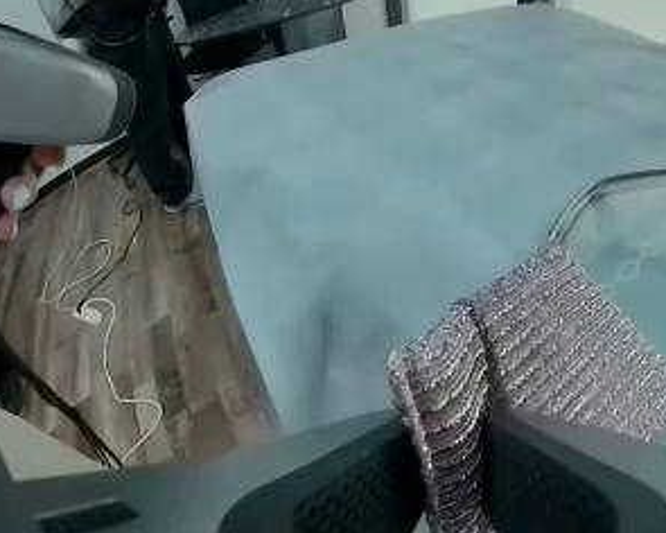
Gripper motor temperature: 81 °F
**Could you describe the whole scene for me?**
A gripper holds a shiny, ribbed greyish-pink cloth over a table with a pale blue-green surface, next to a clear container with a rim. To the left, white and dark cables lie on a wood-look floor, and a person in dark trousers stands near the table. Part of a hand and a grey device show at the left edge, and a dark tabletop is in the background.

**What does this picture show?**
A gripper is holding a sparkly, ribbed cloth above a pale blue-green table in a room with a wood-look floor.

**Along the viewing direction, how far away is the scrub cloth at (558, 344)? (Unit: cm) A rough figure will do.**
11 cm.

**Of the spot at (211, 308) and the spot at (583, 179), which has the smaller depth?**
The spot at (583, 179).

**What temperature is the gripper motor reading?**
The gripper motor is reading 81 °F.

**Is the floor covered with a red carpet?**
No, the floor has a wood-plank look.

**Am I right that the spot at (380, 290) is closer to the camera than the spot at (283, 455), or not? (Y/N)**
N.

